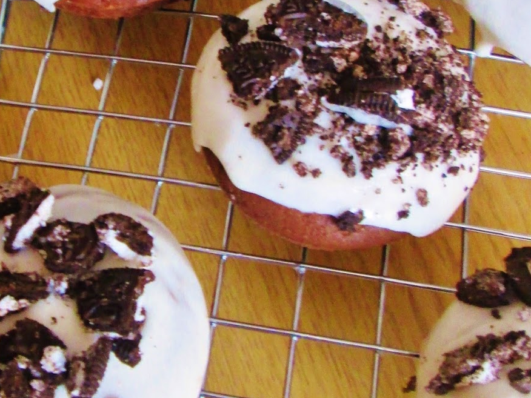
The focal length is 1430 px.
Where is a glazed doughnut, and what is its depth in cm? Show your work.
Location: (339, 117)
Endpoints: (197, 73), (479, 160)
Size in pixels = sqrt((479 - 197)^2 + (160 - 73)^2) = 295 px
Real size: about 8.3 cm
Depth = focal length * real size / size in pixels = 1430 * 8.3 / 295 = 40.2 cm
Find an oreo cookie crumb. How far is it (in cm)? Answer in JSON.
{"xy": [480, 360], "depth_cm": 36.8}
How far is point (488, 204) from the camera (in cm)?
42.5
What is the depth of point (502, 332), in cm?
37.5
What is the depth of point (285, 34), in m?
0.404
